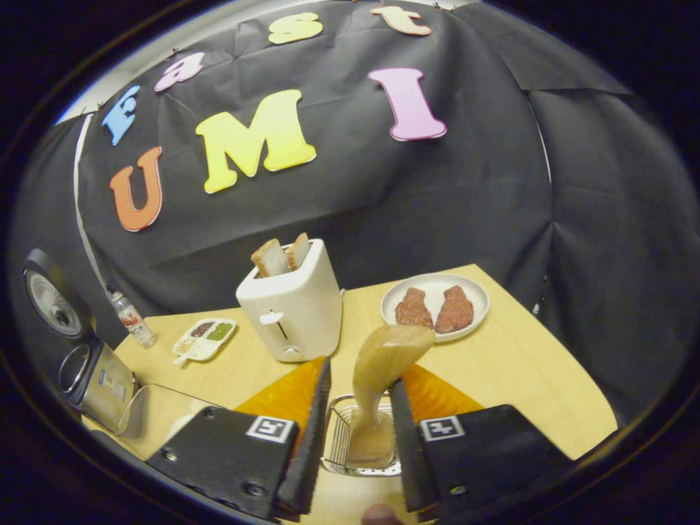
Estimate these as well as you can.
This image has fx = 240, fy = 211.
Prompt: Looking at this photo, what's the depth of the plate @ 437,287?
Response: approx. 45.6 cm

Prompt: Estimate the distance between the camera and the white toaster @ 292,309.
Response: approx. 30.7 cm

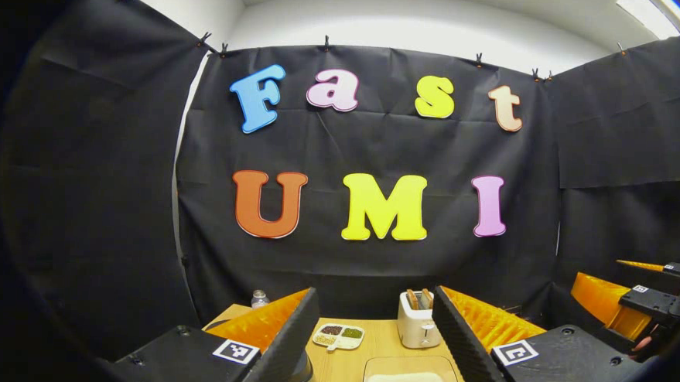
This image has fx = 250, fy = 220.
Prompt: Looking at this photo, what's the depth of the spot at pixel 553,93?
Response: approx. 75.9 cm

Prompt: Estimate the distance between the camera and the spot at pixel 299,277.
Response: approx. 93.0 cm

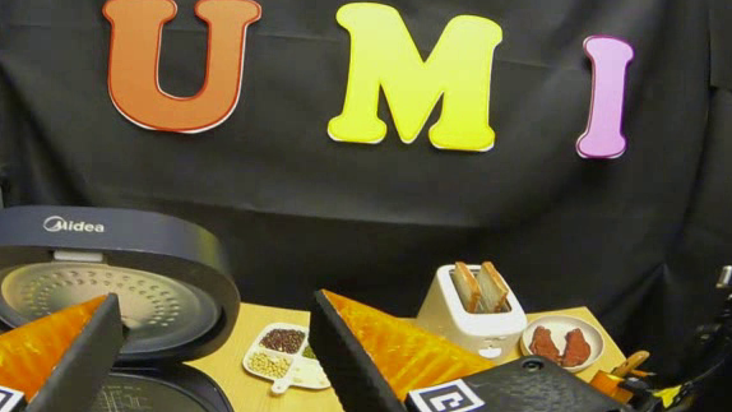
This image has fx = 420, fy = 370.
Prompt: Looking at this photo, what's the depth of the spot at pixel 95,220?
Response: approx. 20.2 cm

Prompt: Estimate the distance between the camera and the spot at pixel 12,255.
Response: approx. 17.0 cm

